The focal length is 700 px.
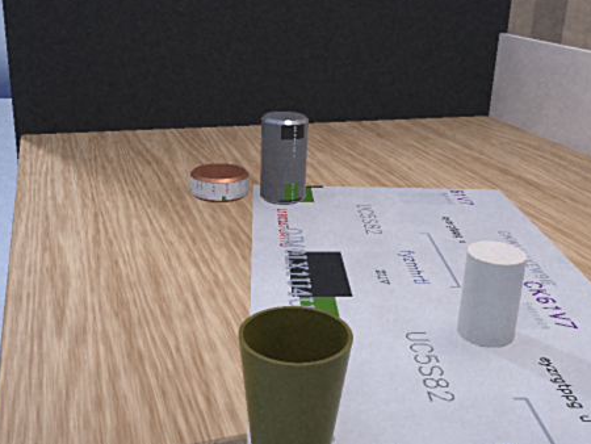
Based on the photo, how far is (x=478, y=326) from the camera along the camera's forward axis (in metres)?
0.650

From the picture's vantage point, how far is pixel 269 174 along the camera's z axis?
0.979m

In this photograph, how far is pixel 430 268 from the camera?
0.812m

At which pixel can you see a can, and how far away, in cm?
[284,158], 96.5 cm

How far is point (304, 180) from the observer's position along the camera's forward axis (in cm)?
99.7

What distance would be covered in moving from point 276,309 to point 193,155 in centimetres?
75.4

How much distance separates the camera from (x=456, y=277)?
31.17 inches

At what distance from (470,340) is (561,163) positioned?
2.337 ft

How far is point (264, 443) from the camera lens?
1.556 ft

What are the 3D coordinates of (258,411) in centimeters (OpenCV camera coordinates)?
(-2.5, 12.5, 46.6)

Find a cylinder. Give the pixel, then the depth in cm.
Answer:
(491, 293), 63.4 cm

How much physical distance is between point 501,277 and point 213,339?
0.881ft

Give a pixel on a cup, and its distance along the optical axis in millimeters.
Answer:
[293,390], 445 millimeters

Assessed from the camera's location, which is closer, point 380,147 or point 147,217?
point 147,217

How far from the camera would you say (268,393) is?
45.1cm

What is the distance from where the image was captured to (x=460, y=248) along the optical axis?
87.0 cm

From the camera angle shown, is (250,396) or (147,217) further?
(147,217)

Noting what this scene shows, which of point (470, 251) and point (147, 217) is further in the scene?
point (147, 217)

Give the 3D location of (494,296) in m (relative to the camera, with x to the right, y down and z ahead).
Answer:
(0.181, 0.067, 0.635)

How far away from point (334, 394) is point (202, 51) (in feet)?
3.320
